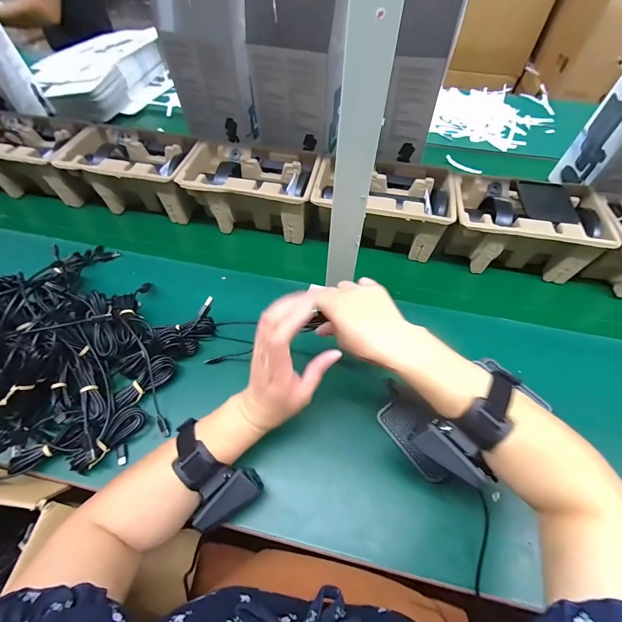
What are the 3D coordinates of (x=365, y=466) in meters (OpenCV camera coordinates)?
(0.071, 0.203, 0.426)

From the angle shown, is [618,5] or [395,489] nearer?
[395,489]

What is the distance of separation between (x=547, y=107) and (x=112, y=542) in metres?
1.326

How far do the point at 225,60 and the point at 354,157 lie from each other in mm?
493

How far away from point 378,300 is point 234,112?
0.578 metres

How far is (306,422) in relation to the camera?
0.436m

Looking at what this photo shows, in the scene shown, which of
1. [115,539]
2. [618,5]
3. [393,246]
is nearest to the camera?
[115,539]

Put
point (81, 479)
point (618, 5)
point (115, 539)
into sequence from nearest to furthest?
1. point (115, 539)
2. point (81, 479)
3. point (618, 5)

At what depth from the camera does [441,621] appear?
15.52 inches

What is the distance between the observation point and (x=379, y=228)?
22.04 inches

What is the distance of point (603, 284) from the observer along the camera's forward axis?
1.863ft

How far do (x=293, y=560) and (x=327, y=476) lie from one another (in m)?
0.101

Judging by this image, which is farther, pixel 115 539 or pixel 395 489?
pixel 395 489

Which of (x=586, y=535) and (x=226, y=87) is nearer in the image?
(x=586, y=535)

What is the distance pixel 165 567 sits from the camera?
1.360 ft

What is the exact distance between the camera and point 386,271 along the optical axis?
0.611 meters

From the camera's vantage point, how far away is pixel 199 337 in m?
0.470

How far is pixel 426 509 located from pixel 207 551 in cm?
31.9

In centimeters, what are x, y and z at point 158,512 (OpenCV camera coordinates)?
(-14.8, 19.6, 31.6)

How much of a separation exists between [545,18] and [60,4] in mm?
1894

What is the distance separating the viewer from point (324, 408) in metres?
0.444

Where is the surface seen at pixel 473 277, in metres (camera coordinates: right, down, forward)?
(0.294, -0.060, 0.590)

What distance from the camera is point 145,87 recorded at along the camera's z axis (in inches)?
36.92
